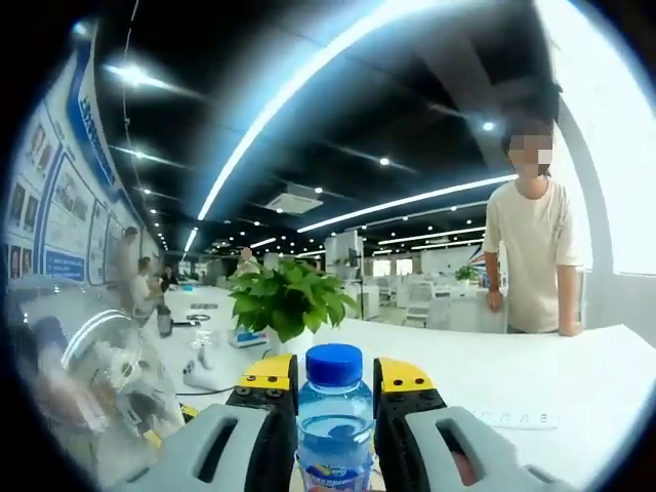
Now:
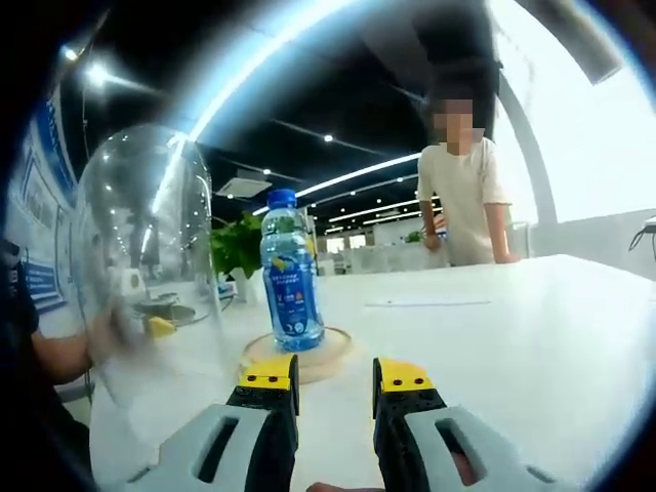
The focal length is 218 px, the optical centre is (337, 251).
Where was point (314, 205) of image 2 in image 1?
[364, 227]
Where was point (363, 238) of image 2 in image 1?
[410, 262]
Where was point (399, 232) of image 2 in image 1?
[446, 259]
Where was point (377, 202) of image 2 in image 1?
[428, 229]
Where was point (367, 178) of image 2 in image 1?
[421, 205]
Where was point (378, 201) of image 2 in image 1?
[429, 228]
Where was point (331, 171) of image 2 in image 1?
[384, 194]
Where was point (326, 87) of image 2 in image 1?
[382, 106]
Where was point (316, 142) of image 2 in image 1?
[368, 166]
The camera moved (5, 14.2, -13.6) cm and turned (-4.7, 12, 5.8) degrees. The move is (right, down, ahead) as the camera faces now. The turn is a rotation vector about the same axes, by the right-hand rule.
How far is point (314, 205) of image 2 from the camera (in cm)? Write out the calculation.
Match in image 1: (364, 227)
Lens distortion: small
With the camera's turn undone = (364, 227) rotated by (4.7, -12, -5.8) degrees = (315, 208)
Disparity in y = 208 - 205 = 3 px, too small to triangulate
Estimated depth: about 563.8 cm
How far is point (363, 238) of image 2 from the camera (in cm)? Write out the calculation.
Match in image 1: (410, 262)
Lens distortion: small
With the camera's turn undone = (410, 262) rotated by (4.7, -12, -5.8) degrees = (362, 239)
Disparity in x = 362 - 363 = -1 px, too small to triangulate
Estimated depth: about 553.3 cm
